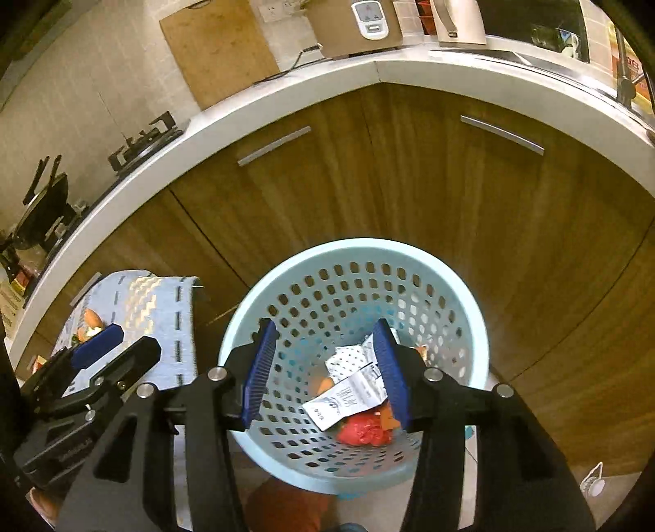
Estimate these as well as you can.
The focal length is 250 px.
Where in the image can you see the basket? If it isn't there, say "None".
(437, 271)
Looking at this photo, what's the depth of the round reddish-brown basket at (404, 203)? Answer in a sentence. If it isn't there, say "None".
None
